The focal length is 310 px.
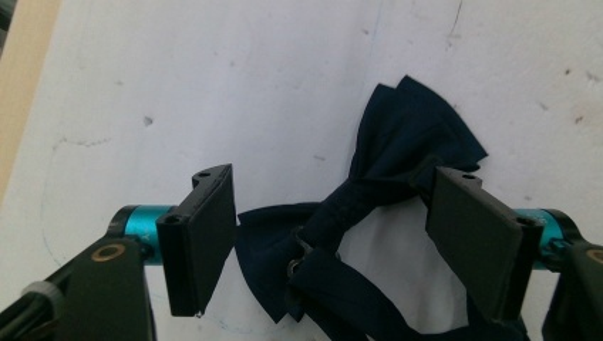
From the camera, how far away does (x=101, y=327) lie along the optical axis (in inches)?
1.86

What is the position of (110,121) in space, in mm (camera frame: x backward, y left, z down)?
(-183, 114, -29)

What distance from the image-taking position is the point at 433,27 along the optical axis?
14.2 centimetres

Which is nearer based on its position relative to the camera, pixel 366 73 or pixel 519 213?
pixel 519 213

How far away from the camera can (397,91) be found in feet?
0.442

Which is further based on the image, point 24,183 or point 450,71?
point 24,183

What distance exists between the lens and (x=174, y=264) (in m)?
0.071

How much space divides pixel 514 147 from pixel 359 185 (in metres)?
0.068

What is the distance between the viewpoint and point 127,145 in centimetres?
17.8

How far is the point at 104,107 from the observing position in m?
0.185

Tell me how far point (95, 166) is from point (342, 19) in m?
0.162

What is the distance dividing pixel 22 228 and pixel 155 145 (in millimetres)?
107

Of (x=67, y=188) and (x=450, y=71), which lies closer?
(x=450, y=71)

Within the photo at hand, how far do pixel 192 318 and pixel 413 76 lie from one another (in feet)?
0.531

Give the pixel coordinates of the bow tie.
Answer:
(398, 142)

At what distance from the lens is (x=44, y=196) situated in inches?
7.45

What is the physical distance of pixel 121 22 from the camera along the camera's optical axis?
0.188 metres

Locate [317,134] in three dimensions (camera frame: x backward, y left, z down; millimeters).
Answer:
(-151, -8, -18)
